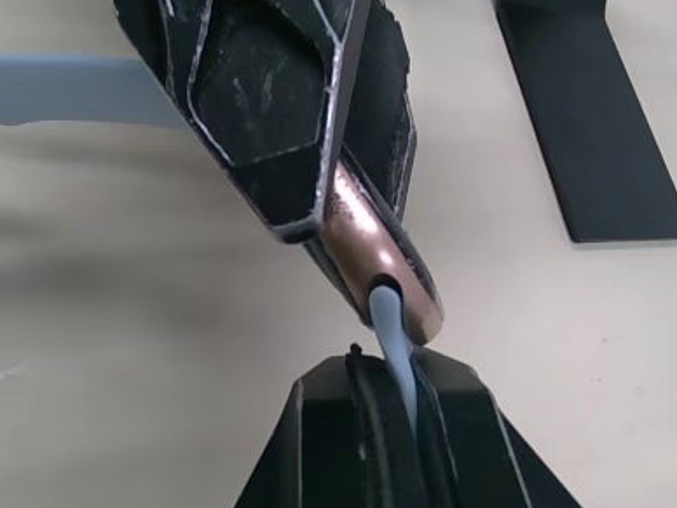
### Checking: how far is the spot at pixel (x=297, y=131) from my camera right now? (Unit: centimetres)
6.8 centimetres.

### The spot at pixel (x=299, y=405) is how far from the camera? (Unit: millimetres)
74 millimetres.

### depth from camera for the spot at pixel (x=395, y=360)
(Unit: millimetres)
78 millimetres.

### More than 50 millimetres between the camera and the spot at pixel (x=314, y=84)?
Yes.

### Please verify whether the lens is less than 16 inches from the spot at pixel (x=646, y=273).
Yes.

